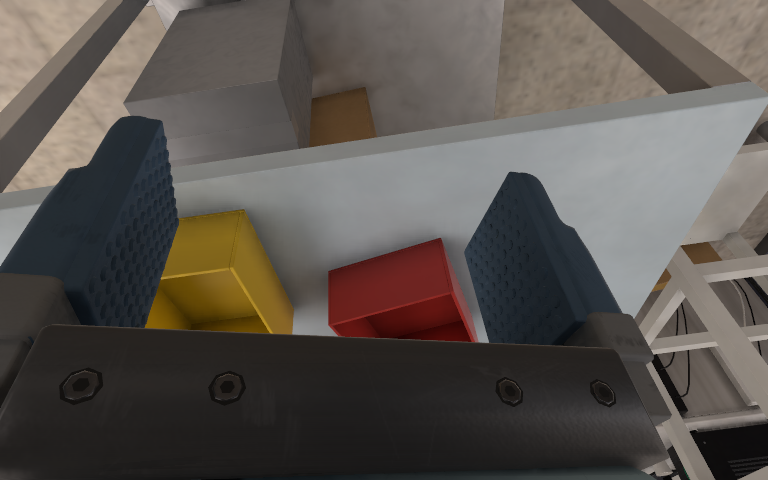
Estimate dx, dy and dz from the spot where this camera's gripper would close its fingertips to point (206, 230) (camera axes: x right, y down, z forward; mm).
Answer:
(-169, 3, 308)

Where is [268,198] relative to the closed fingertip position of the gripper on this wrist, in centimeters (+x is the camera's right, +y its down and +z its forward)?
(-10.8, -3.1, 31.7)

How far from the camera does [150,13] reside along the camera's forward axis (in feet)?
3.587

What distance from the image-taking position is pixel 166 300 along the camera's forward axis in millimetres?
546

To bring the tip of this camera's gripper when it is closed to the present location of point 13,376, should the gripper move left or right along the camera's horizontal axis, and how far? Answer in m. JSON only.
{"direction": "left", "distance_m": 0.041}

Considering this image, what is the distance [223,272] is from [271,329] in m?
0.099

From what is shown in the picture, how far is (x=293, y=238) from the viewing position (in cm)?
49.5

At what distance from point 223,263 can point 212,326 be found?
230mm

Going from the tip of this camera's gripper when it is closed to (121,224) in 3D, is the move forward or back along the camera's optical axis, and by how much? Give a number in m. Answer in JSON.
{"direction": "back", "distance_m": 0.045}

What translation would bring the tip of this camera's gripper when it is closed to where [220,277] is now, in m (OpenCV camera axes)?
(-0.190, 0.060, 0.400)

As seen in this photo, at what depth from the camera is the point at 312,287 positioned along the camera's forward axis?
1.867 feet

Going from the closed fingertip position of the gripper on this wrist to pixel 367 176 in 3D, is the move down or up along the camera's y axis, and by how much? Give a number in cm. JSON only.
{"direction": "up", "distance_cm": 5.2}

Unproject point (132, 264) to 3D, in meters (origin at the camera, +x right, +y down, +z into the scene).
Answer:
(-0.056, 0.005, 0.094)

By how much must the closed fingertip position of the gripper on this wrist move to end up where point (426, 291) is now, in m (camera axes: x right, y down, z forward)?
(0.060, 0.070, 0.344)

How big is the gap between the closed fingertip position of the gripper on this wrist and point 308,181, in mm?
315

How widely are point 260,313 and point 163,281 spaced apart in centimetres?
15.5

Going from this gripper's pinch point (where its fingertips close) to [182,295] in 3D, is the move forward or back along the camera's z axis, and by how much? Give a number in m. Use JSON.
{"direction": "forward", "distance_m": 0.421}

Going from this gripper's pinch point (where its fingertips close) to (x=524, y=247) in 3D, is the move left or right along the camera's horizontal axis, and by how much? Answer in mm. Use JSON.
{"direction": "right", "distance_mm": 51}

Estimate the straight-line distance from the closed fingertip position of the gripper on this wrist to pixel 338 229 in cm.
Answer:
36.3

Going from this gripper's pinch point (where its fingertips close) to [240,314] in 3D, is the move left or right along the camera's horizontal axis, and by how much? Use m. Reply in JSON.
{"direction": "left", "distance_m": 0.187}
